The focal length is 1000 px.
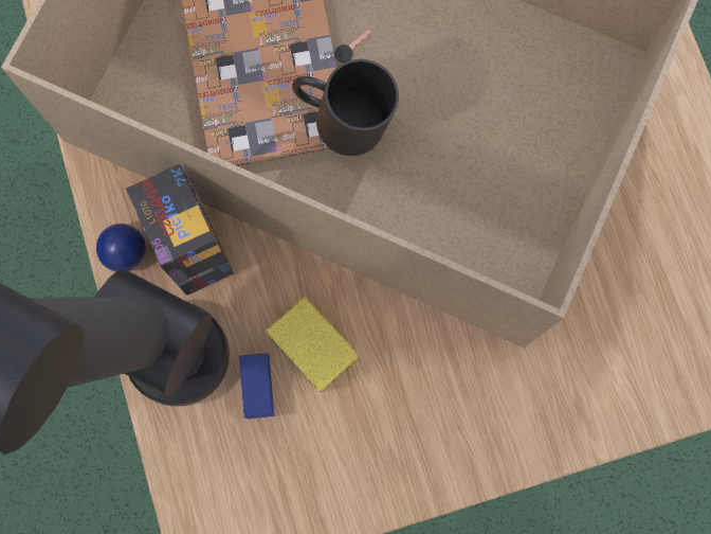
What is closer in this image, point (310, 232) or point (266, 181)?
point (266, 181)

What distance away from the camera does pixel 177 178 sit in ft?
3.331

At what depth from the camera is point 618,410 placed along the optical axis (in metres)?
1.132

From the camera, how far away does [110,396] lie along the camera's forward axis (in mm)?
1989

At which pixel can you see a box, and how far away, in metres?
(179, 230), 1.004 metres

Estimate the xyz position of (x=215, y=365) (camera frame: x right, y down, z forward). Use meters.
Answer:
(-0.156, 0.109, 1.106)

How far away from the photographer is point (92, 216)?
3.862 ft

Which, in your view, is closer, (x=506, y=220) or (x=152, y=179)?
(x=152, y=179)

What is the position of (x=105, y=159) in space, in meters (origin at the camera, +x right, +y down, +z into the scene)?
(-0.301, -0.129, 1.191)

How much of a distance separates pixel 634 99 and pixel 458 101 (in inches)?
8.18

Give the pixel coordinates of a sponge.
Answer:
(312,343)

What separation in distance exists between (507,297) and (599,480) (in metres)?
1.129

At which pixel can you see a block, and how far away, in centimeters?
(256, 386), 110.4 centimeters

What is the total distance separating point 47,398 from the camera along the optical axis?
0.620m

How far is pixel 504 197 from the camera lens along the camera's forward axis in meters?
1.180

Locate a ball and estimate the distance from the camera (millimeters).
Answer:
(121,247), 1113 millimeters

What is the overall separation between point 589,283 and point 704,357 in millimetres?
152

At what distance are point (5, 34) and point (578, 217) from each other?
4.929 feet

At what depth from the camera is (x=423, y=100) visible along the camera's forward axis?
3.954 ft

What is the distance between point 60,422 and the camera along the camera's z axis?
1.978m

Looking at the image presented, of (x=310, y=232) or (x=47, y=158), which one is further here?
(x=47, y=158)
